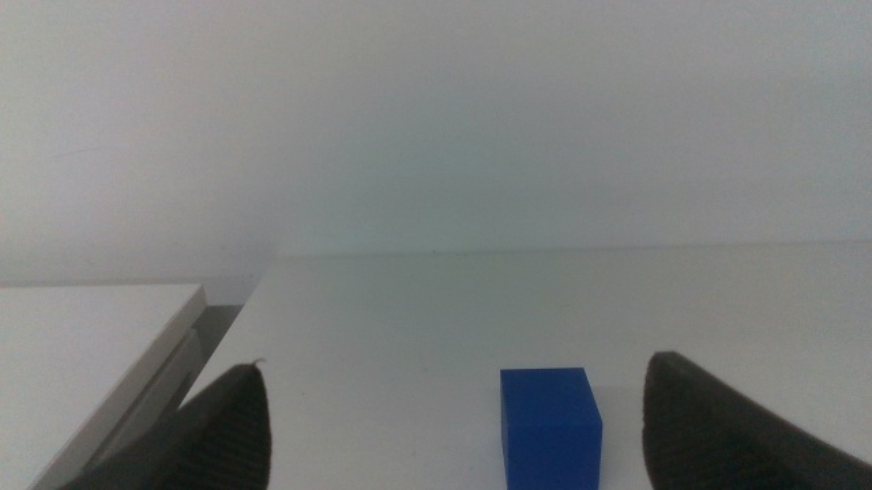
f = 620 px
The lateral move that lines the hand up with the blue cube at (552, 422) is 5.6 centimetres to the right.
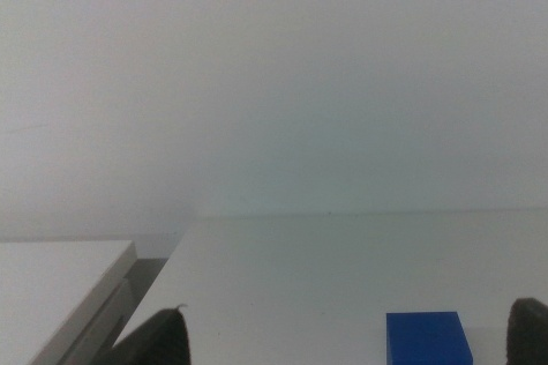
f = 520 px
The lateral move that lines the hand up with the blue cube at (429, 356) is 5.6 centimetres to the right.
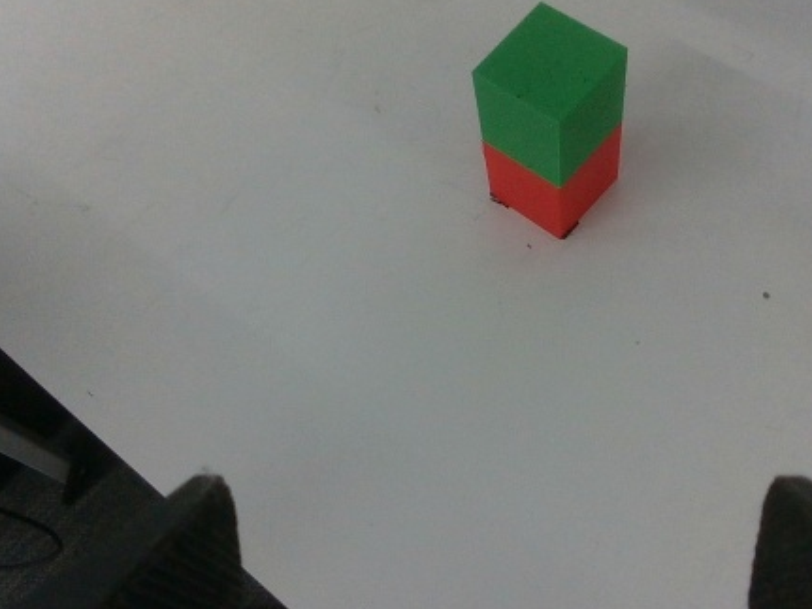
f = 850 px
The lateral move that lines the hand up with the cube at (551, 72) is 3.7 centimetres to the right.
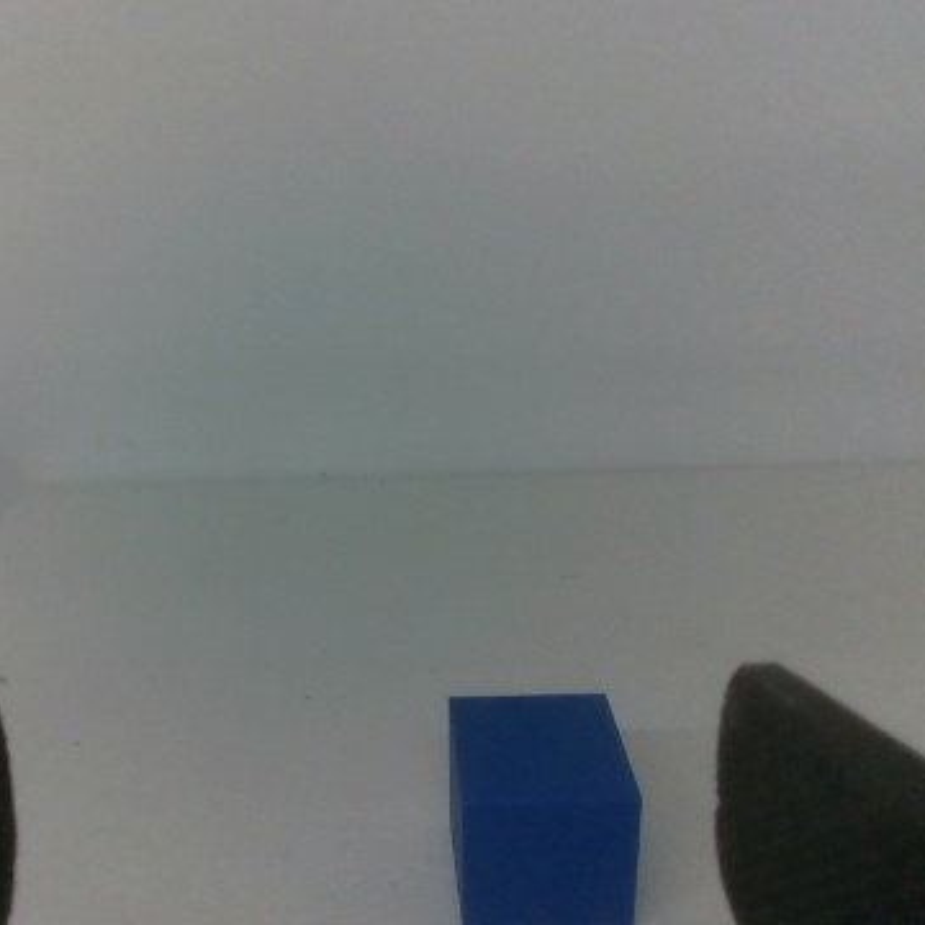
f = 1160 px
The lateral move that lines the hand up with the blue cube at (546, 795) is 5.6 centimetres to the right.
